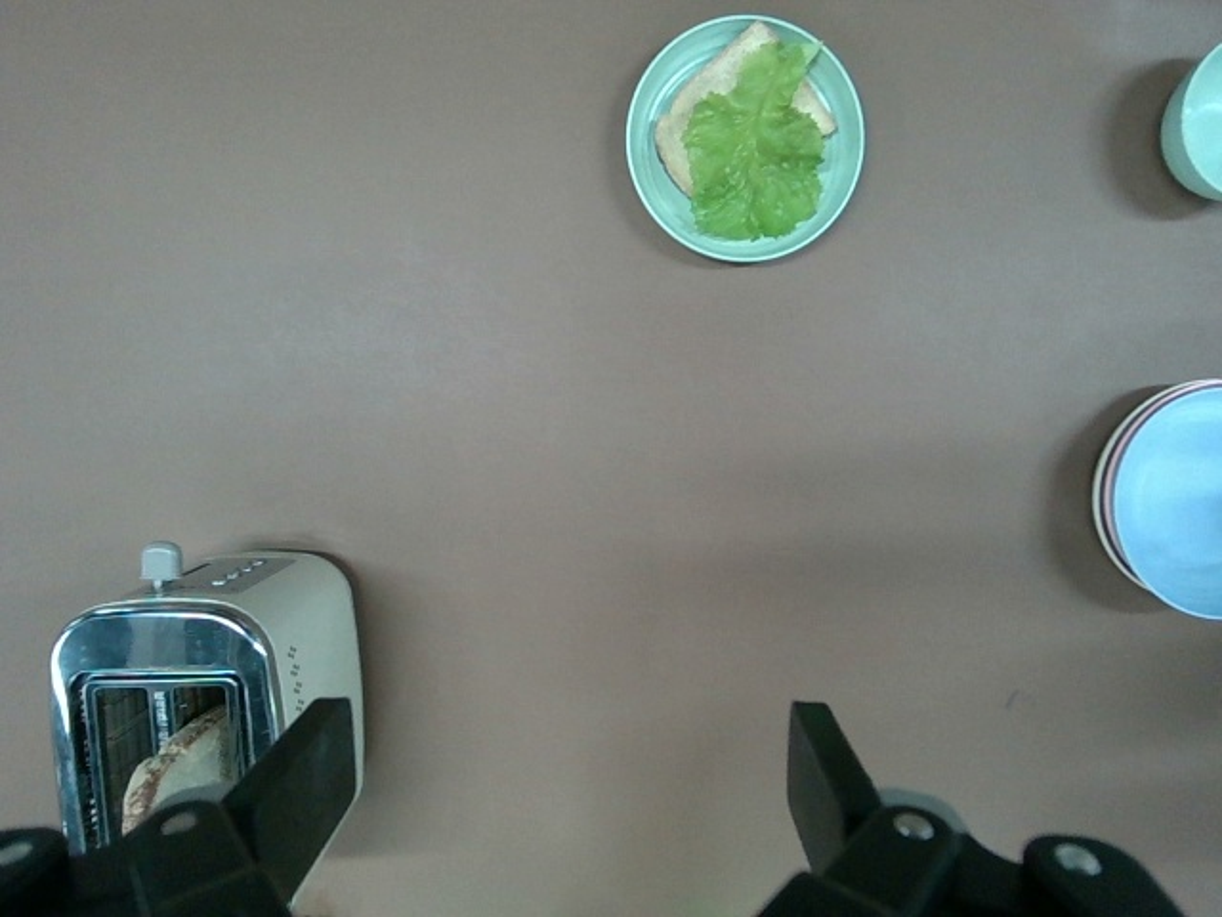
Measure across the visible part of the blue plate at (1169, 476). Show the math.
Real size ≈ 17.0 cm
Edges: (1167, 404), (1167, 602)
Apparent size = 602 - 404 = 198 px
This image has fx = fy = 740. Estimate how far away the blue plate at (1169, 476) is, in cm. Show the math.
Distance from the camera = focal length · real size / apparent size = 740 · 17.0 / 198 = 63.5 cm
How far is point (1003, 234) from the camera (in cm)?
63.9
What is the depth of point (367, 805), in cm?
68.0
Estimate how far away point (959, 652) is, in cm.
67.6
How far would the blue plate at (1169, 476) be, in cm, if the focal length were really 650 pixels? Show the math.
Distance from the camera = focal length · real size / apparent size = 650 · 17.0 / 198 = 55.8 cm
